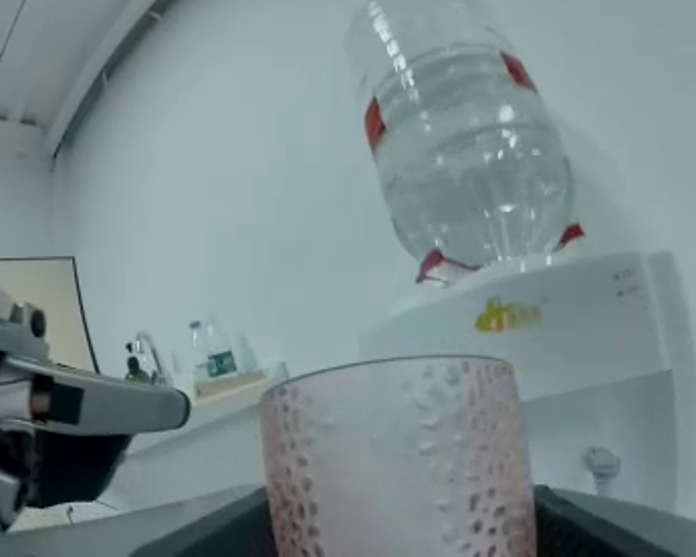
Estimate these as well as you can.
1. Please tell me the depth of the pink dimpled cup seen at (400, 547) as seen from the camera. Measure in millimeters. Tell me briefly.
It's about 45 millimeters away.
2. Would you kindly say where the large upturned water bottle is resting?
On top of the white water dispenser
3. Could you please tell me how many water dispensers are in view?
One
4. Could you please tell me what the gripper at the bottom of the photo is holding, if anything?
A pink dimpled cup
5. Please estimate how far point (416, 370) lies from point (539, 275). Measure in millimeters. Tell me briefly.
Roughly 202 millimeters.
6. What's the straight distance from point (414, 158) over to the pink dimpled cup seen at (400, 547)? Measure in millimeters. Tell me briefly.
They're about 339 millimeters apart.
